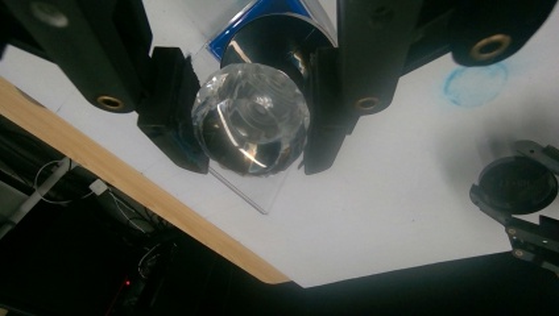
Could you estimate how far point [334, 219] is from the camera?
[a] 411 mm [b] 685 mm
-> a
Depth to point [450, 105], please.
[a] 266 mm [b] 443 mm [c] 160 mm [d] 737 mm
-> a
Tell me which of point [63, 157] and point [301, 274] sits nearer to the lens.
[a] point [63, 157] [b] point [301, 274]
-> b
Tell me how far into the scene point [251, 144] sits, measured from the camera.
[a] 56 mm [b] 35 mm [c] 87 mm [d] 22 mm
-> c
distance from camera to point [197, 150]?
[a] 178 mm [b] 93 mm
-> b
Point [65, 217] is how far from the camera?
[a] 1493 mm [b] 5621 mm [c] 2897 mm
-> a
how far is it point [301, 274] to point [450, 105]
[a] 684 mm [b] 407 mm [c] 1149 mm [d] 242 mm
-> b
